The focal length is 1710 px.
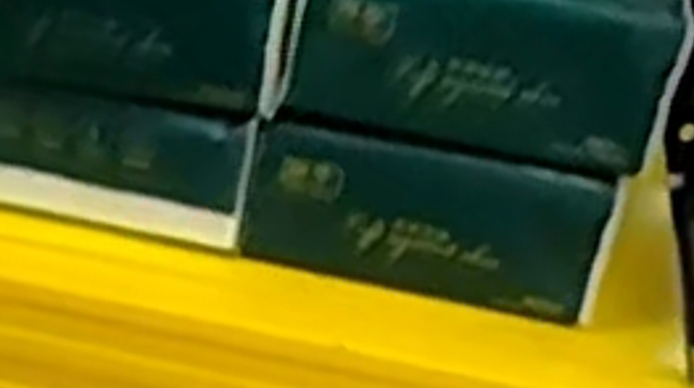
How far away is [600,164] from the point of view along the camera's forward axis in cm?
55.3

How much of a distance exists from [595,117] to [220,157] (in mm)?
119

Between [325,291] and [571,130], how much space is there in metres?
0.099

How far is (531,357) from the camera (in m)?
0.569

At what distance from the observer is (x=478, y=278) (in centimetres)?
57.3

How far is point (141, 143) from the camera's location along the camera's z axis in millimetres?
559

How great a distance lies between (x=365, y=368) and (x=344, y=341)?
0.43 inches

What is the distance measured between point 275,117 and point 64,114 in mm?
69

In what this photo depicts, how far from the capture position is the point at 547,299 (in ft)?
1.893

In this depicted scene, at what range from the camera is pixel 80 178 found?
567 millimetres

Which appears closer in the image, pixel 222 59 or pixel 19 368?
pixel 222 59

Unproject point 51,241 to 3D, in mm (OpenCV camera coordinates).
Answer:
(-99, 16, 569)

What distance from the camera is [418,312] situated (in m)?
0.574

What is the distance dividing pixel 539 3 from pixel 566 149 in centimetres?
5.2

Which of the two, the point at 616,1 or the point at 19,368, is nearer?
the point at 616,1

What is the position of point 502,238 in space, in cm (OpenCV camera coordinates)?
(5.0, 1.4, 56.7)

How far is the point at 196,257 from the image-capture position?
0.579 metres

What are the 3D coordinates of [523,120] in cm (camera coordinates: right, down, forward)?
(5.5, -2.3, 54.6)

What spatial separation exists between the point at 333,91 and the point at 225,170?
47 millimetres

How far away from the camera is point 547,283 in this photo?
575 mm
